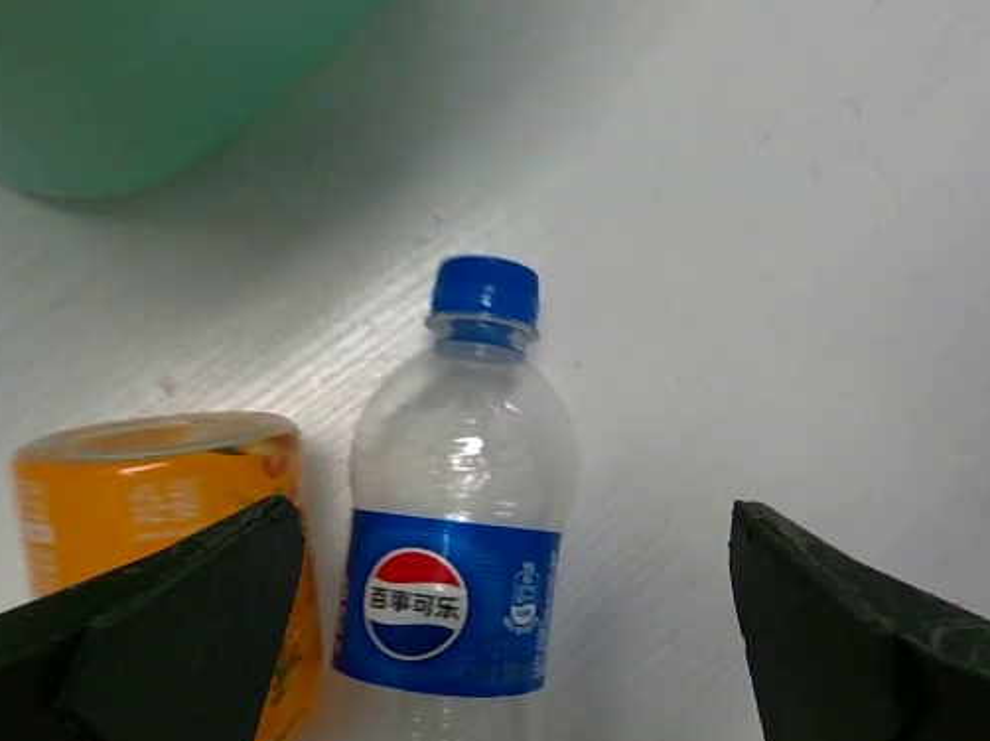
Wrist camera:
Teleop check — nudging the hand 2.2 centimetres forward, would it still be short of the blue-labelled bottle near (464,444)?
Yes
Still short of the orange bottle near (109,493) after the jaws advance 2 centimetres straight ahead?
No
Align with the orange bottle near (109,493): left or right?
Left
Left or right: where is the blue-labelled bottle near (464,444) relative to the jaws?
Left
